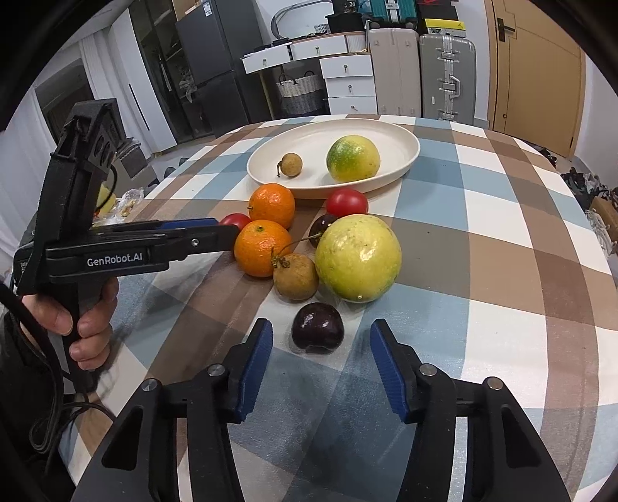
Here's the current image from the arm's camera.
**Stretching a string straight from the camera to each, which of the big pale yellow-green fruit at <359, 251> or the red fruit at <344, 201> needs more string?
(a) the red fruit (b) the big pale yellow-green fruit**
(a)

**Towing the big pale yellow-green fruit at <359, 251> and the red fruit at <344, 201> away from the lens together, is the red fruit at <344, 201> the trailing one?
(a) no (b) yes**
(a)

